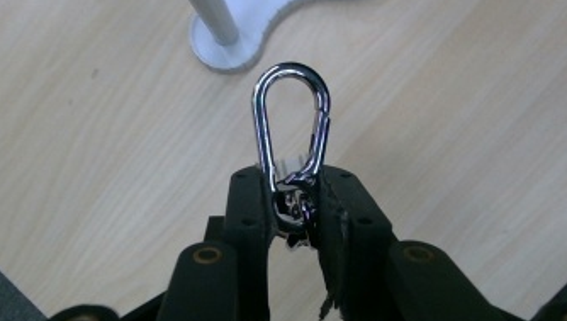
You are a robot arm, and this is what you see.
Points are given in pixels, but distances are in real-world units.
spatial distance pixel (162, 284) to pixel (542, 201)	312 mm
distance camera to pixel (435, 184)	297 mm
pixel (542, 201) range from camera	293 mm
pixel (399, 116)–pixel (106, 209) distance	258 mm
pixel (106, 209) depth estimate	310 mm
